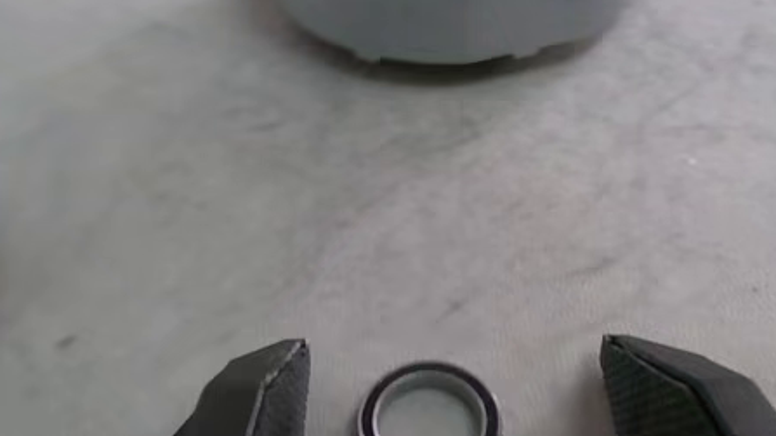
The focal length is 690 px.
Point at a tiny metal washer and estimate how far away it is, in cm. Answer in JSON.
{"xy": [447, 377], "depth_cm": 10.7}
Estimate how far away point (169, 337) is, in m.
0.116
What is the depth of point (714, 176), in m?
0.136
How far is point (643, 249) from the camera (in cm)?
12.5
